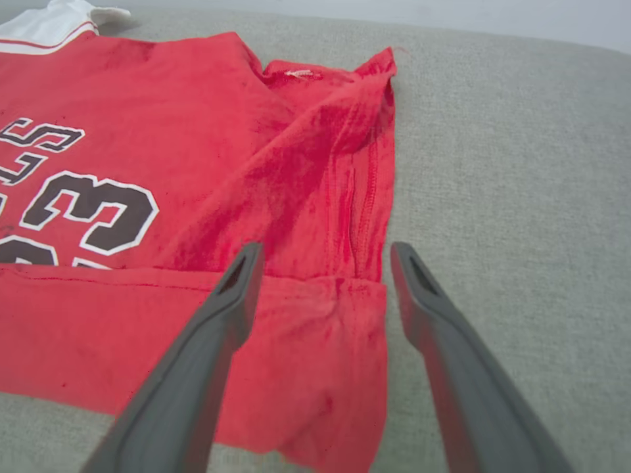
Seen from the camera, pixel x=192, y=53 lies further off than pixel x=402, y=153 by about 0.03 m.
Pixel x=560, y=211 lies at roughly 0.19 m from the camera.
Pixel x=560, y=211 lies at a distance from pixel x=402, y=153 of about 0.10 m.
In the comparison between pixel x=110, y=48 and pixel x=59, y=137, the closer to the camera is pixel x=59, y=137.
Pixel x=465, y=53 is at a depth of 0.27 m.
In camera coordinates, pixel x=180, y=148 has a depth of 0.21 m.
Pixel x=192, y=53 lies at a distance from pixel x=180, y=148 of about 0.09 m.
